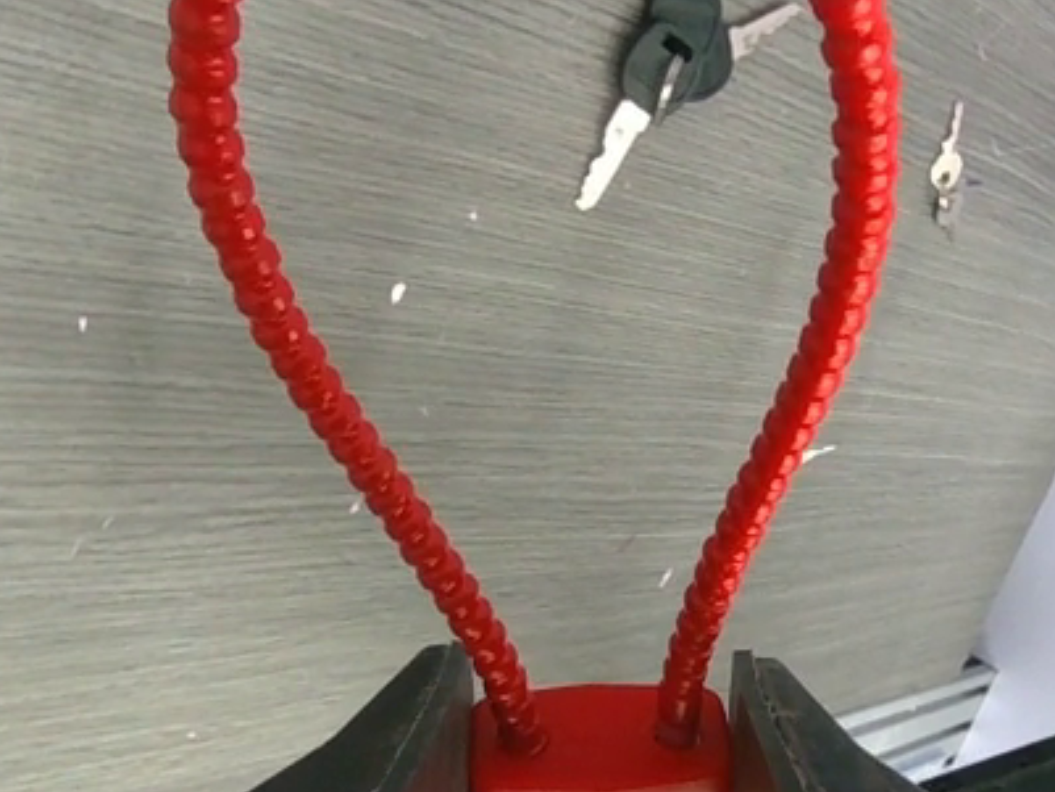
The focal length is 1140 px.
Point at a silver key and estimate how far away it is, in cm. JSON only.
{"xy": [632, 119], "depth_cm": 32.0}
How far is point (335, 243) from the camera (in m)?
0.277
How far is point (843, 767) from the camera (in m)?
0.099
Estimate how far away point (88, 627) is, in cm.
27.9
